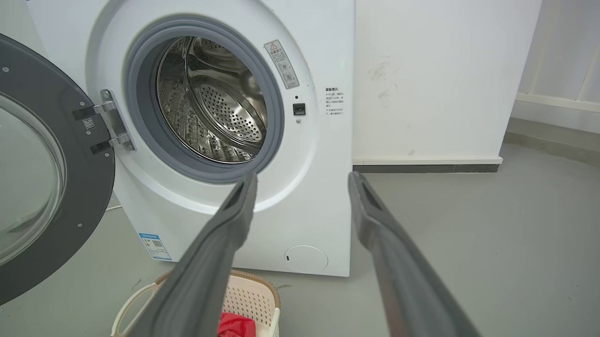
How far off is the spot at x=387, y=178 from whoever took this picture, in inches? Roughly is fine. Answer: Around 42in
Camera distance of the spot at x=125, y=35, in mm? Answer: Around 418mm
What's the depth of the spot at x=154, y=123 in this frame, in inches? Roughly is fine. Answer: Around 21in
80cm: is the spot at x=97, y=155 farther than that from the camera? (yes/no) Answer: No
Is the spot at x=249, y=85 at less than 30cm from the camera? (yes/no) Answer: No
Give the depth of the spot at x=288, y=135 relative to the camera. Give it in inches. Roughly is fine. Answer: Around 18in
